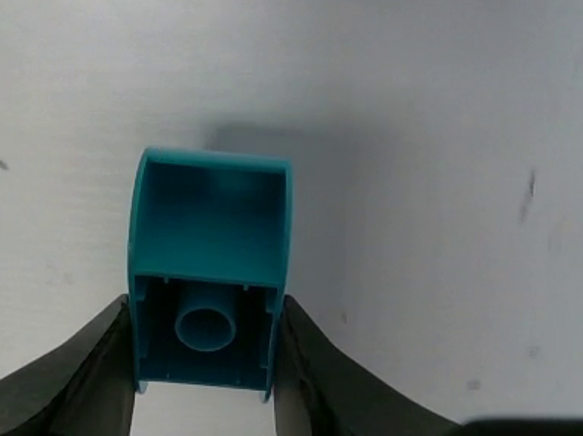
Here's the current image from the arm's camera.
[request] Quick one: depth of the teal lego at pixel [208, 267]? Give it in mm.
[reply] 122
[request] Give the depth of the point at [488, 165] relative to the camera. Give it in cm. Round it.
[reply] 17
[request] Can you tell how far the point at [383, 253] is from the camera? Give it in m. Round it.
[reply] 0.19
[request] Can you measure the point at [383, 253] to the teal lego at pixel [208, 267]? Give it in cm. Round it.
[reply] 8
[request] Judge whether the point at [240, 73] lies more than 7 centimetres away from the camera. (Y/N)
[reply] Y
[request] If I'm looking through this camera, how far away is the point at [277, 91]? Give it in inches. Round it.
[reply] 7
